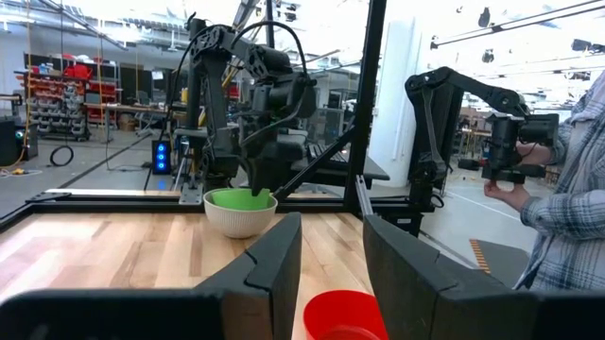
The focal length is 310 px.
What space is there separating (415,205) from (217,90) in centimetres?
65.4

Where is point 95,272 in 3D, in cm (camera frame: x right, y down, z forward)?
(-31.5, 14.9, 45.4)

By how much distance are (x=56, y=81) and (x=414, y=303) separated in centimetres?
529.7

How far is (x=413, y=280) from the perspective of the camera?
67 millimetres

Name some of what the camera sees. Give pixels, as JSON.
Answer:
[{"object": "person", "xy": [567, 190]}]

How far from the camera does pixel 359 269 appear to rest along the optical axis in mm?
553

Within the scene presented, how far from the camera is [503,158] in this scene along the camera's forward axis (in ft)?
1.758

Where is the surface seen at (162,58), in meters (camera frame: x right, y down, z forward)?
(-2.026, -1.628, 4.301)

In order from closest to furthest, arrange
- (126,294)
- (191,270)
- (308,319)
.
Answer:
(126,294) → (308,319) → (191,270)

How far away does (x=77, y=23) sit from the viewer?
390.5cm

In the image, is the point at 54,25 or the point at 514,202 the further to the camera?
the point at 54,25

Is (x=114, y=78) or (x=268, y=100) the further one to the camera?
(x=114, y=78)

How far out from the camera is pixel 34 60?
3.878 meters

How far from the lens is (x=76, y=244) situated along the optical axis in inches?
20.77

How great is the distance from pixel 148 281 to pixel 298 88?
0.378m

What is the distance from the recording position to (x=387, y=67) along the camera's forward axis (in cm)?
374.8

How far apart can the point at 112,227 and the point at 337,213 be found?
0.526 m

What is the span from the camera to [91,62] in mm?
4082
